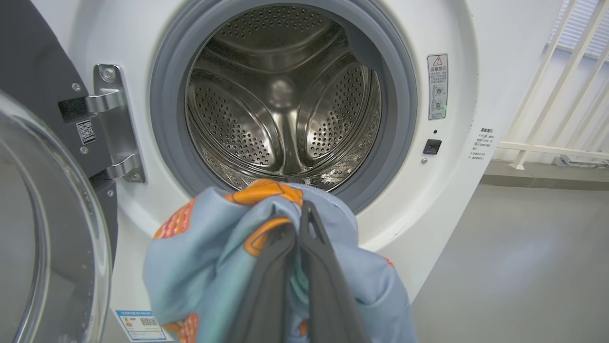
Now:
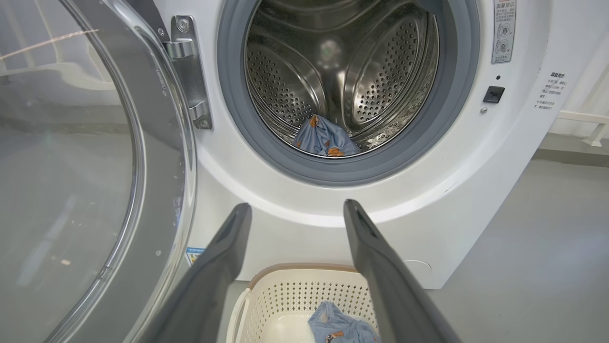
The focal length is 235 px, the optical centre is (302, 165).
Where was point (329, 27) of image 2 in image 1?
[280, 69]
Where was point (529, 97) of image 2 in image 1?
[463, 150]
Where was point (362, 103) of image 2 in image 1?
[315, 139]
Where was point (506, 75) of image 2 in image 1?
[442, 130]
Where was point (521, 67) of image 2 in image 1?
[455, 123]
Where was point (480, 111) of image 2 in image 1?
[421, 162]
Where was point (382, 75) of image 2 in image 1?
[333, 114]
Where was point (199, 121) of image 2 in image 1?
[129, 175]
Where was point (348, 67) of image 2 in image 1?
[300, 106]
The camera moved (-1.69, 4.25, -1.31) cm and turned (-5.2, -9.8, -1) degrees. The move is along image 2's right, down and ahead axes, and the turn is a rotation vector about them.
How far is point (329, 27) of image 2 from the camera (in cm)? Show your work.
Match in image 1: (280, 69)
Lens distortion: small
With the camera's turn undone = (280, 69) rotated by (5.2, 9.8, 1) degrees = (322, 43)
Shift in y = 43 - 27 = 16 px
Pixels from centre = 43 - 165 = -122 px
Depth = (focal length * move down - pixels from centre * move ahead) / shift = (235 * 4.25 - (-122) * (-1.31)) / 16 = (998.75 - 159.82) / 16 = 838.93 / 16 = 52.4 cm
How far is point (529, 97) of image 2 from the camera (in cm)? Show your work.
Match in image 1: (463, 150)
Lens distortion: too large to triangulate
Depth by eye ~ 28.3 cm
